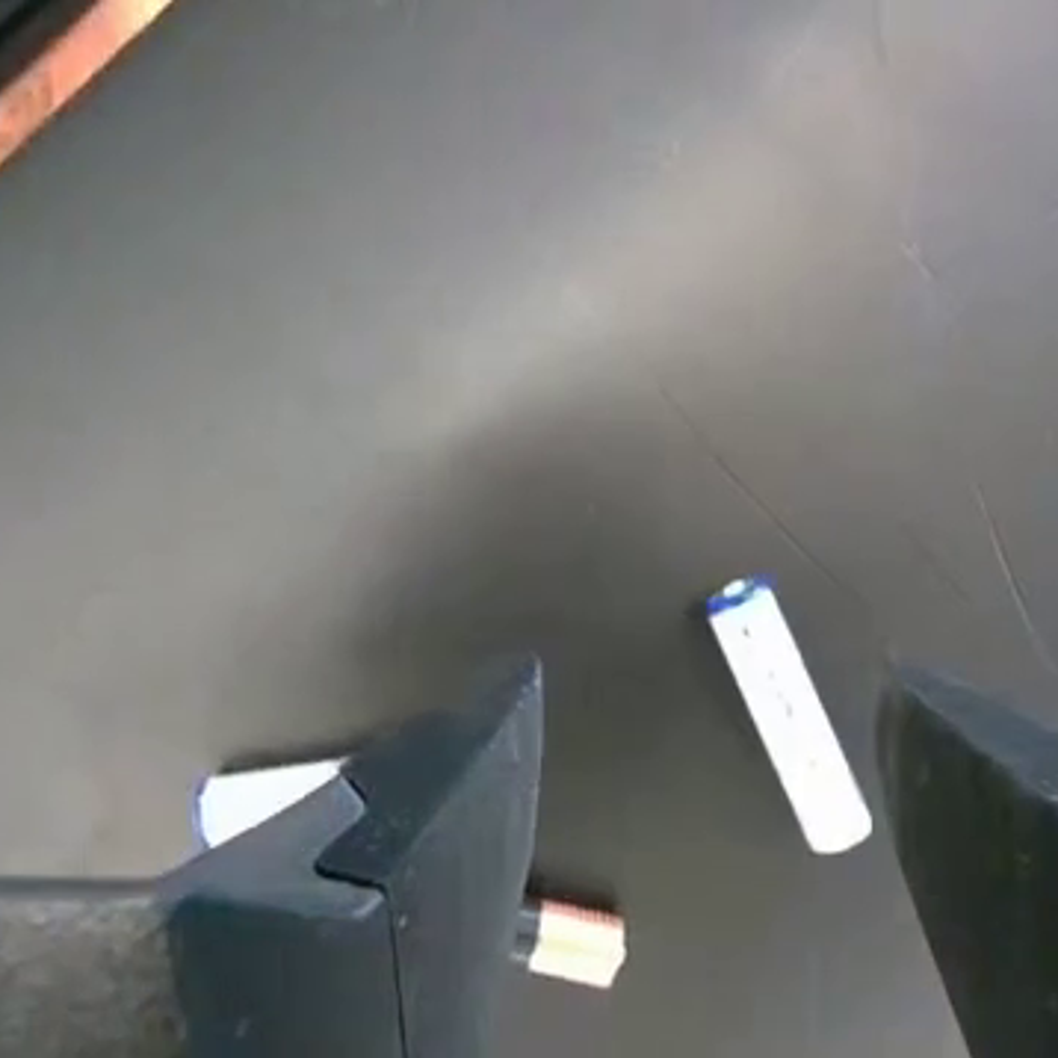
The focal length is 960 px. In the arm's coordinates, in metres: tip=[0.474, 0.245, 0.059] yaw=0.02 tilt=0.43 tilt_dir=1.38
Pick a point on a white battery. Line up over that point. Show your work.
White battery: pixel (746, 616)
Going straight down, the gripper lands at: (658, 677)
Gap right in the image ≈ 0.013 m
Gap up in the image ≈ 0.010 m
Image right, in the arm's axes = (cos(yaw), sin(yaw)) = (cos(0.02), sin(0.02)) = (1.000, 0.020)
Image up, in the arm's axes = (-sin(yaw), cos(yaw)) = (-0.020, 1.000)
Move = gap right × image right + gap up × image up = 0.013 × (1.000, 0.020) + 0.010 × (-0.020, 1.000) = (0.013, 0.010) m
Target = tip + move = (0.474, 0.245) + (0.013, 0.010) = (0.487, 0.255) m
Distance to move = √(0.013² + 0.010²) = 0.016 m
Lined up before moving (within 0.02 m)? 0.016 < 0.02, so yes
